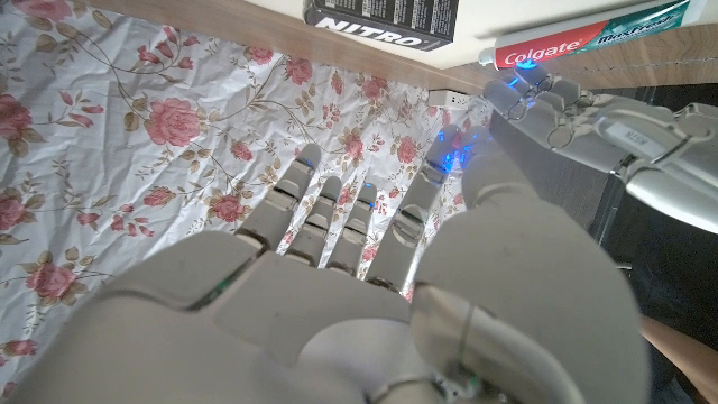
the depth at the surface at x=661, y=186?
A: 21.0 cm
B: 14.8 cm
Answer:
B: 14.8 cm
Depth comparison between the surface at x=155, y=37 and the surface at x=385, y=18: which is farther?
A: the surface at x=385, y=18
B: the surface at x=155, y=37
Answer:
B: the surface at x=155, y=37
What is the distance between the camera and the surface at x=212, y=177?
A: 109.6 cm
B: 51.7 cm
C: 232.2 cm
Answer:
B: 51.7 cm
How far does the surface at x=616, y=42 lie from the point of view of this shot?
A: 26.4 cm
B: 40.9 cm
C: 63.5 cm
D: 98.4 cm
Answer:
A: 26.4 cm
